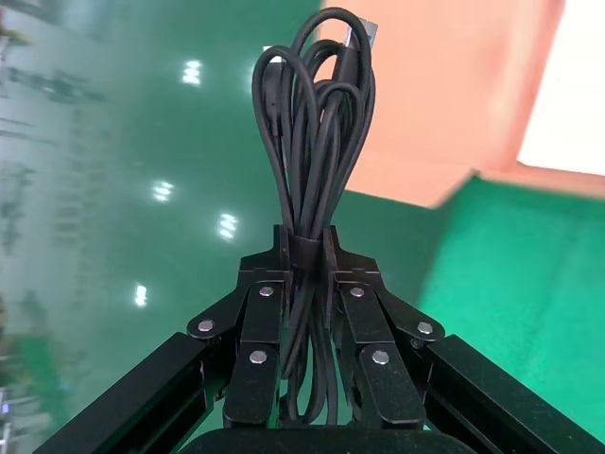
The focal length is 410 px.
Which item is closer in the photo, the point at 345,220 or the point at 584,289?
the point at 584,289

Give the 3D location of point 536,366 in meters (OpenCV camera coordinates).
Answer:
(0.210, 0.126, 0.376)

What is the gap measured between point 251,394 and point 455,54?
43.6 centimetres

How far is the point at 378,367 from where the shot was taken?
3.56 inches

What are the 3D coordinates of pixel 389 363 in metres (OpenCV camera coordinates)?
(0.019, 0.030, 0.092)

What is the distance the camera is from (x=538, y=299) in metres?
0.378

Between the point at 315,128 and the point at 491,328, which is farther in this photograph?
the point at 491,328

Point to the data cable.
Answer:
[315,142]

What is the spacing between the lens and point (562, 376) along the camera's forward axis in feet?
1.194

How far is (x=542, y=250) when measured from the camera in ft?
1.240

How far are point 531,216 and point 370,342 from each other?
0.346 metres

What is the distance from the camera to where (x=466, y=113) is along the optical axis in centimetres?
42.0

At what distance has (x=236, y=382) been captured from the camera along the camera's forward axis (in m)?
0.085

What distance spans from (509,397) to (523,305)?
34.1 cm

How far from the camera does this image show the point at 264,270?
0.138 metres

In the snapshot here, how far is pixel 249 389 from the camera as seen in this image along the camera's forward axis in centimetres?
8.3

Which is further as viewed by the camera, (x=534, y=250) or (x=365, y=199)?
(x=365, y=199)

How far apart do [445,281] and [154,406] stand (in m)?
0.392
